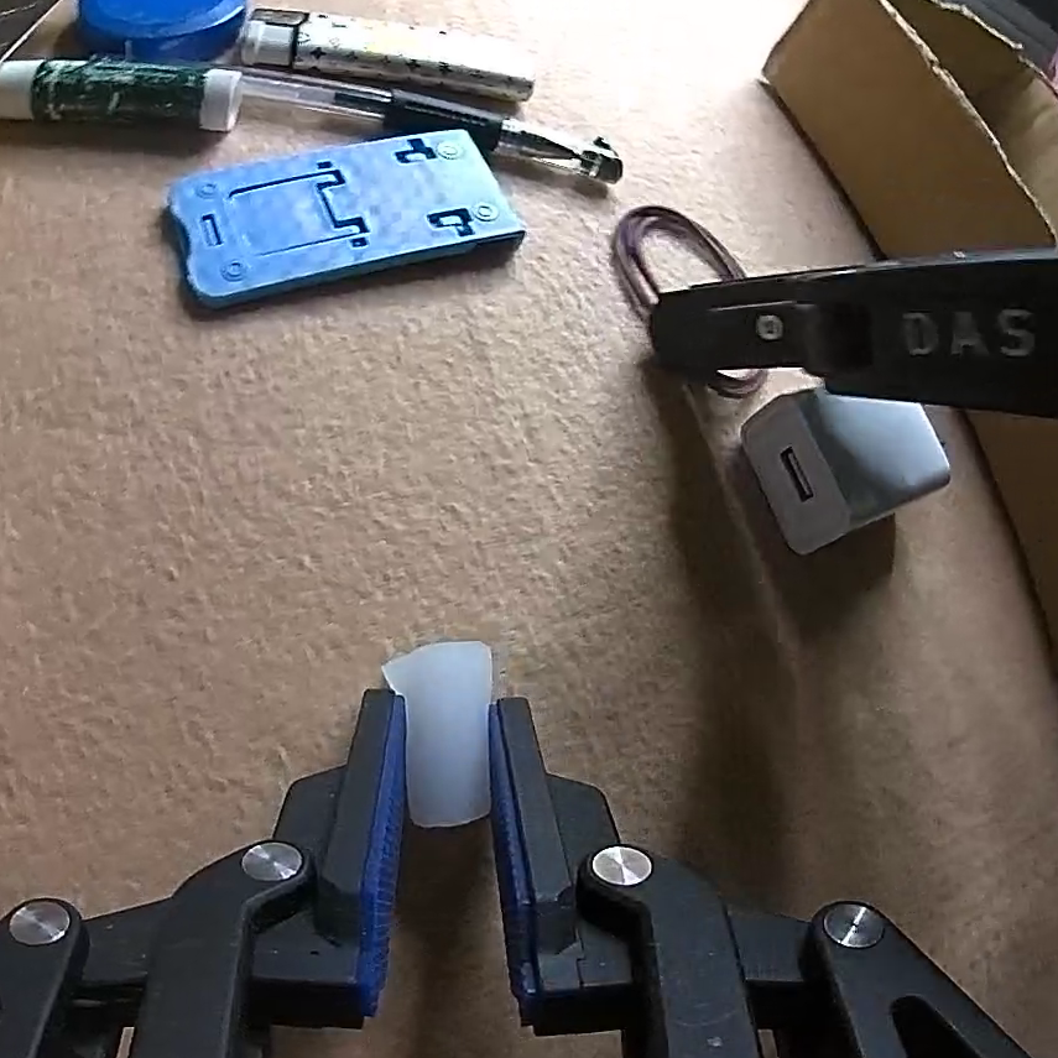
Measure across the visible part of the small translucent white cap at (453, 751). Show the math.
Real span ≈ 3.2 cm
Opposite edges: (433, 644), (467, 823)
Span in the image = √((467 − 433)² + (823 − 644)²) = 182 px
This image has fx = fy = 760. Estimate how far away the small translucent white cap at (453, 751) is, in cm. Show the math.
Depth = focal length × real span ÷ span in the image = 760 × 3.2 ÷ 182 = 13.4 cm
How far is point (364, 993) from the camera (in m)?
0.066
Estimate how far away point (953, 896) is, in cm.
14.8
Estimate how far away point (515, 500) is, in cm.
15.3
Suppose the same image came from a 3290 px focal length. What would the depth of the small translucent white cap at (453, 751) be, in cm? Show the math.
Depth = focal length × real span ÷ span in the image = 3290 × 3.2 ÷ 182 = 57.8 cm
